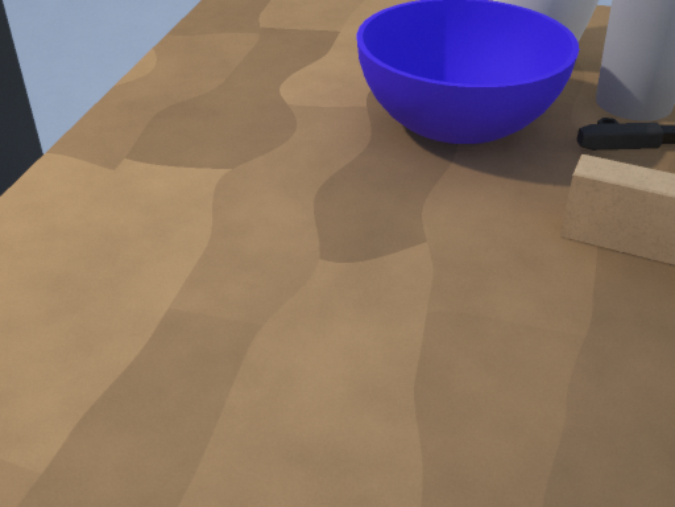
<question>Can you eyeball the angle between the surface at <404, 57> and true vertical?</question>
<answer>30 degrees</answer>
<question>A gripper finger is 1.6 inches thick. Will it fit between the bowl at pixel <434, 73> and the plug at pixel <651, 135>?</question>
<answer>no</answer>
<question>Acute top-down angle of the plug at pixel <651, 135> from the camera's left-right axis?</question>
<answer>3 degrees</answer>
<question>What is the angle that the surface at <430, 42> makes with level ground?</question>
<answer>63 degrees</answer>
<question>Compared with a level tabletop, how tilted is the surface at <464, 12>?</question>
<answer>83 degrees</answer>
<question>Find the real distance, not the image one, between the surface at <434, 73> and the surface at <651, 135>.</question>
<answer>4.8 inches</answer>
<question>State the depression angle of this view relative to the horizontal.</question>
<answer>38 degrees</answer>
